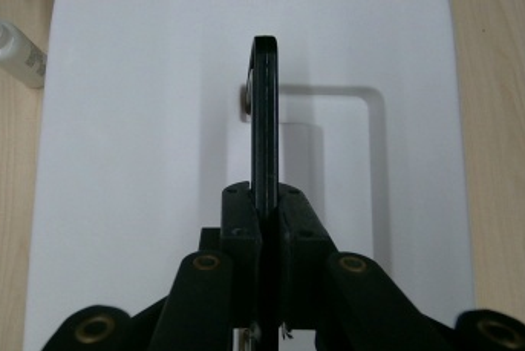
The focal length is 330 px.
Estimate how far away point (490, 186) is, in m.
0.281
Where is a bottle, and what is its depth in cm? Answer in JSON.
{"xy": [5, 46], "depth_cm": 23.8}
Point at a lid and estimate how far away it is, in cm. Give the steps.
Position in the image: (132, 154)
Edge pixels: (37, 183), (464, 183)
Apparent span = 464 - 37 = 427 px
Real span ~ 17.6 cm
Distance from the camera = focal length * real span / apparent span = 330 * 17.6 / 427 = 13.6 cm
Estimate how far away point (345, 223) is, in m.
0.138
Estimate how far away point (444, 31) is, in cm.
14.6
